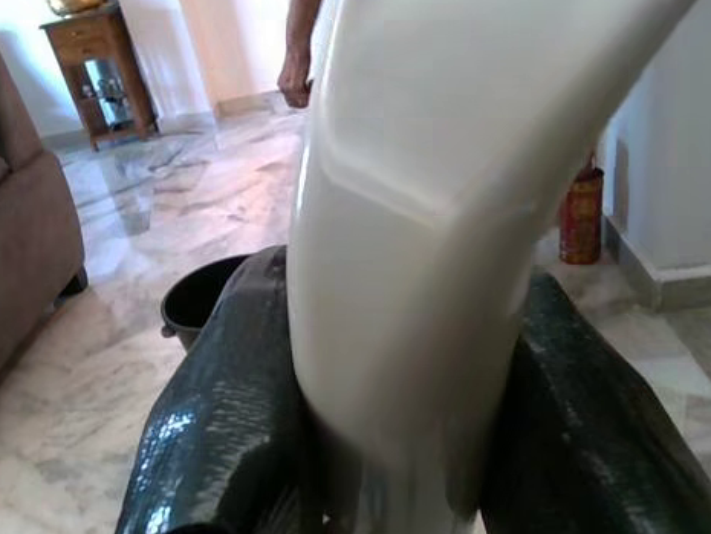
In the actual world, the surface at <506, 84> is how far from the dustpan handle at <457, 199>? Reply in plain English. From the surface at <506, 84> to the dustpan handle at <457, 199> it is 0.5 inches.
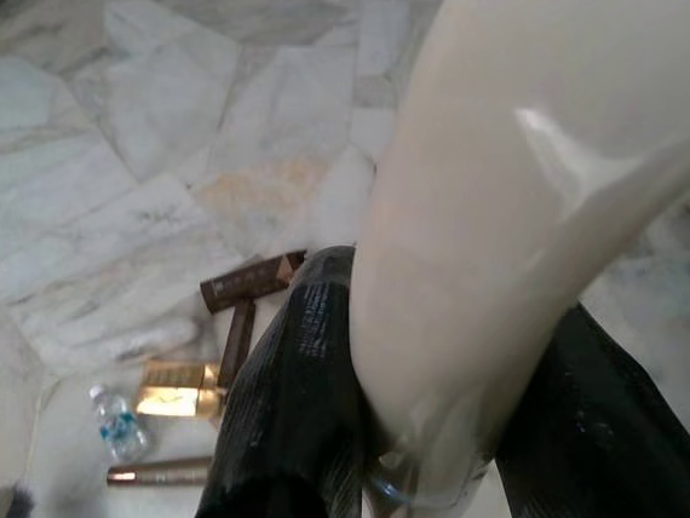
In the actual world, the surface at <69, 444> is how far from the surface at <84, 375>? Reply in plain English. From the surface at <69, 444> to the surface at <84, 375> it is 4.4 inches.
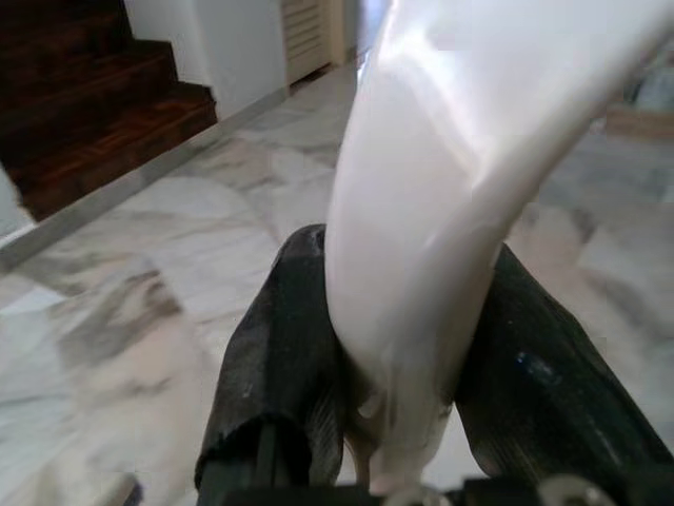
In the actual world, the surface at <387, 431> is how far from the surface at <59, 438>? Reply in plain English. From the surface at <387, 431> to the surface at <59, 438> it is 43.0 inches.
